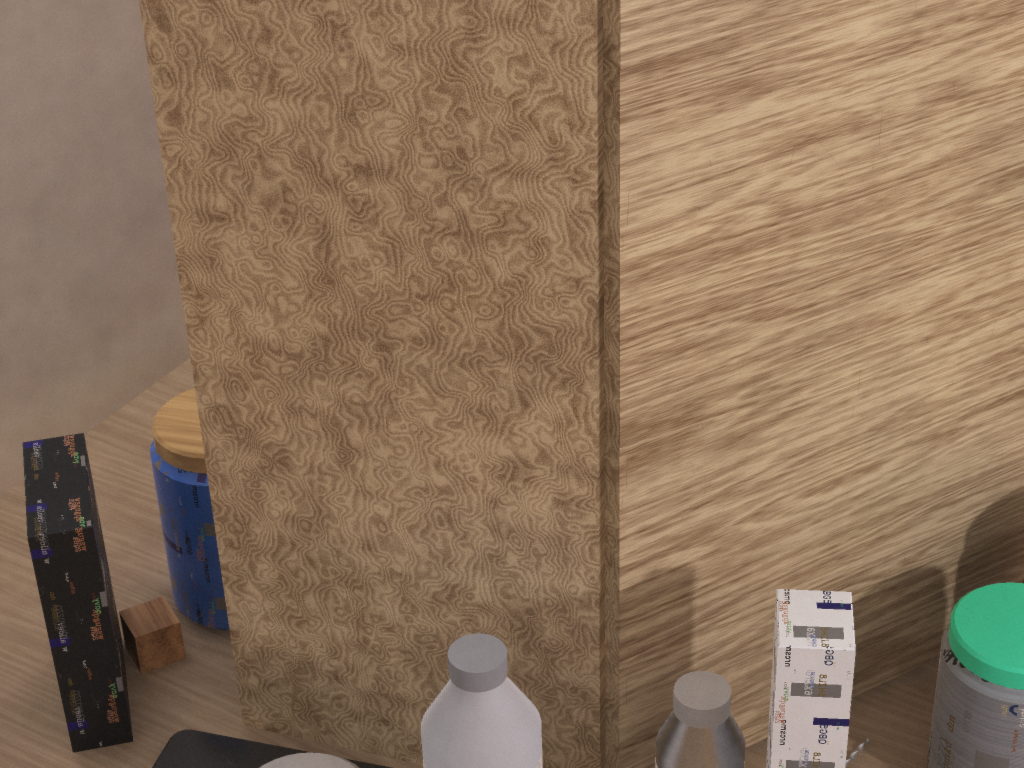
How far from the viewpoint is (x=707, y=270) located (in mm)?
936

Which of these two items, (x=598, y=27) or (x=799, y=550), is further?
(x=799, y=550)

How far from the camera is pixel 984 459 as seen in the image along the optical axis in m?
1.127

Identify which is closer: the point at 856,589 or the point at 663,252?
the point at 663,252

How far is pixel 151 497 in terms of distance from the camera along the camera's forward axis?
136.8 centimetres

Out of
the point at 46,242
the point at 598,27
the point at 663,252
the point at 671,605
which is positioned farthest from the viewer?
the point at 46,242

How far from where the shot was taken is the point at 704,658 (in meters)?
1.077

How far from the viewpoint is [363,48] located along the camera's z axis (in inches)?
35.00

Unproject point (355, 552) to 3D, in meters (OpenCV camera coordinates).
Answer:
(-0.086, 0.093, 1.062)

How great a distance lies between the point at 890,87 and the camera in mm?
943

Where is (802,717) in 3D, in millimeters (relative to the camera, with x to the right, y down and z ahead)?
(143, 164, 950)

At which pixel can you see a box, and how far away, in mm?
(76, 591), 1092 mm

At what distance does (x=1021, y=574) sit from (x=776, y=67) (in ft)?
1.477

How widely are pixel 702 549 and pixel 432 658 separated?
0.559ft

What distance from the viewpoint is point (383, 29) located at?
2.888 ft

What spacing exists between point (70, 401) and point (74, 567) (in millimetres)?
495

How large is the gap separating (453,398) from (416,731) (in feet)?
0.796

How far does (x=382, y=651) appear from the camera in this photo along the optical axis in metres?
1.097
